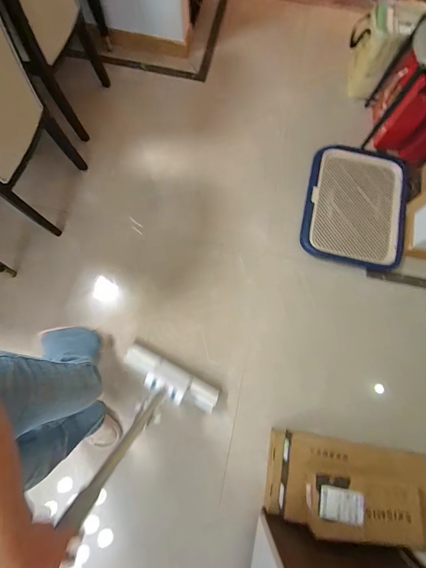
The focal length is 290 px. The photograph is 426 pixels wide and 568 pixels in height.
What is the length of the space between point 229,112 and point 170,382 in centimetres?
151.8

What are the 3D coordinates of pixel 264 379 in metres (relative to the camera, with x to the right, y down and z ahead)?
(0.220, 0.404, 1.230)

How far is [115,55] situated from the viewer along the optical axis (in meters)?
1.571

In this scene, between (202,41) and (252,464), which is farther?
(202,41)

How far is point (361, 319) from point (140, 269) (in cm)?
104.0

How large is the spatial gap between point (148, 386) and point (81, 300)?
54.5 cm

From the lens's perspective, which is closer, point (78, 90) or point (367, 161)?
point (367, 161)

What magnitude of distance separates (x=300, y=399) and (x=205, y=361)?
412mm

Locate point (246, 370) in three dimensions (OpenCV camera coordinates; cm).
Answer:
(14.2, 36.8, 124.0)

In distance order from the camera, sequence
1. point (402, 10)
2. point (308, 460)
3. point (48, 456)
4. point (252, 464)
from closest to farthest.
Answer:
point (48, 456) → point (308, 460) → point (252, 464) → point (402, 10)

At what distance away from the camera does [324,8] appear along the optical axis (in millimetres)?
1690

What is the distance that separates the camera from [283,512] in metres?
0.958

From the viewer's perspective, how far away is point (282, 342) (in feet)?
4.324

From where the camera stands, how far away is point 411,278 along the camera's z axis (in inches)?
50.72

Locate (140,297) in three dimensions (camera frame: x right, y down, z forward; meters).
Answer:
(-0.337, 0.062, 1.346)

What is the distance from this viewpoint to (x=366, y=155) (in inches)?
54.99

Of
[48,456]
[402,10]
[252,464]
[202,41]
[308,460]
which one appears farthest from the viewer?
[202,41]

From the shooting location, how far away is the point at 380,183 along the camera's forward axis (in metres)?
1.331

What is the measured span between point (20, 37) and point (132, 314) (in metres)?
1.073

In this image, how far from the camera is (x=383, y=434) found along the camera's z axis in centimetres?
108.3

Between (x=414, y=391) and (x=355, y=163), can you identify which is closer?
(x=414, y=391)

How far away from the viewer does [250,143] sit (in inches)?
65.16

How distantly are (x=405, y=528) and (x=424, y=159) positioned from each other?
4.677 ft
